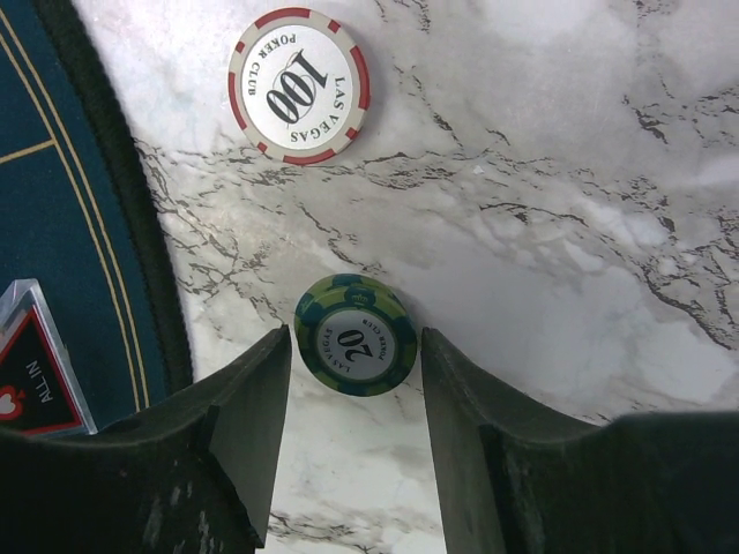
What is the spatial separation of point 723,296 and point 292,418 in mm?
151

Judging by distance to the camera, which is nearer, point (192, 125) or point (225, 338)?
point (192, 125)

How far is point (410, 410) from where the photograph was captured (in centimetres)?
16.7

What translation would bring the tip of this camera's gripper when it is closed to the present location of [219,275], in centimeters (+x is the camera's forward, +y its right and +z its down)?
(1.1, -4.8, -2.1)

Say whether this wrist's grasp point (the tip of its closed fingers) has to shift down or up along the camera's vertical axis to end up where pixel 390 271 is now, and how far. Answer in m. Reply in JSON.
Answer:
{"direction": "up", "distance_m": 0.022}

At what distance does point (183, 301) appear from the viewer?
0.167 metres

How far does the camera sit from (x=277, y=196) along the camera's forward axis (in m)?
0.145

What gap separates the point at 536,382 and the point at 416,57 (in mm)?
110

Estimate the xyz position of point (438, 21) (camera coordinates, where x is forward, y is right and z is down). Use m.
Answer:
(0.120, 0.017, -0.069)

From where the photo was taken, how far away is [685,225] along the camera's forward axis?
0.418 feet

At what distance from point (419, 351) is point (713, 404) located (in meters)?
0.097

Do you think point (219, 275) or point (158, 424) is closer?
point (158, 424)

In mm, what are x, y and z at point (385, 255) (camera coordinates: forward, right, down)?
(146, 4, -8)

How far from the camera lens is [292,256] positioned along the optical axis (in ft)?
0.499

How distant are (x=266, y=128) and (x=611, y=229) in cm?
10.4

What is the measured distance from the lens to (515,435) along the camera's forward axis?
62mm

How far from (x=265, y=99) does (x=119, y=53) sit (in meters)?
0.053

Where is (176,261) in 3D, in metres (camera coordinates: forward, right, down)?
(0.161, -0.070, -0.007)

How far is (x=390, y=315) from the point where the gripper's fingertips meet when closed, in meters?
0.016

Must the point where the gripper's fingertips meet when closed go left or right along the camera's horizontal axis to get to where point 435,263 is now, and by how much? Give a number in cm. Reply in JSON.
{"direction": "right", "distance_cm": 2.6}

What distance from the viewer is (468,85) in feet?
0.407

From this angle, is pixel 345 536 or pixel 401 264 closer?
pixel 401 264

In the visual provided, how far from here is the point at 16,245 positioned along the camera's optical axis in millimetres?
164

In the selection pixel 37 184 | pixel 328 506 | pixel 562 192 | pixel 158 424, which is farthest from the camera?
pixel 328 506

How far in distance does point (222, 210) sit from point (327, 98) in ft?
0.176

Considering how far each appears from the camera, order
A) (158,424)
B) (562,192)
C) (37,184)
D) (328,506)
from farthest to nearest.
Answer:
(328,506) → (37,184) → (562,192) → (158,424)

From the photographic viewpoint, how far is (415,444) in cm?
17.2
